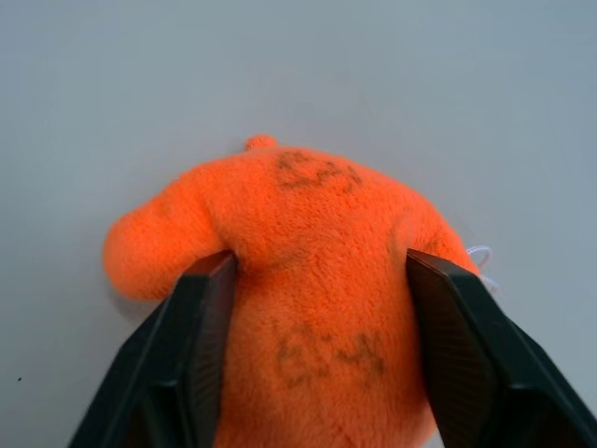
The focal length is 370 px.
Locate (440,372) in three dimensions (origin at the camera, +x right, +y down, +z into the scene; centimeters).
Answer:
(2.9, 2.9, 7.2)

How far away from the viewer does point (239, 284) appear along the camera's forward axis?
90 mm

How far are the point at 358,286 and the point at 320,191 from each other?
0.025 metres

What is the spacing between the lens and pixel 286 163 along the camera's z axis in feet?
0.317

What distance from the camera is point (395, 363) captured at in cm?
7.9

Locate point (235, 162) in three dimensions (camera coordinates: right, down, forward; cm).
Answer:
(-1.6, -1.6, 10.0)

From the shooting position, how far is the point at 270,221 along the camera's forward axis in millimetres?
88

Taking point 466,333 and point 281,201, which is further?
point 281,201

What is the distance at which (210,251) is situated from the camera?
9.3 centimetres

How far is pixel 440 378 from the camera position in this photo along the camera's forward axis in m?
0.072

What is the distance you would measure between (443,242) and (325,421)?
59mm

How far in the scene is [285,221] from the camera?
0.289 feet

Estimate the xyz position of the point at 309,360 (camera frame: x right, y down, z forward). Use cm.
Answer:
(0.3, 2.9, 7.7)

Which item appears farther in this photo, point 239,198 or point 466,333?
point 239,198

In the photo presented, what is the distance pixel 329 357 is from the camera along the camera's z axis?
77 millimetres

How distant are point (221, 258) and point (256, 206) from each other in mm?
15

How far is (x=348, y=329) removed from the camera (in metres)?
0.079

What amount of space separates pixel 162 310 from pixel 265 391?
0.028 meters

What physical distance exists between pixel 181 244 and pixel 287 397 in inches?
1.78

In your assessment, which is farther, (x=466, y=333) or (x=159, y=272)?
(x=159, y=272)
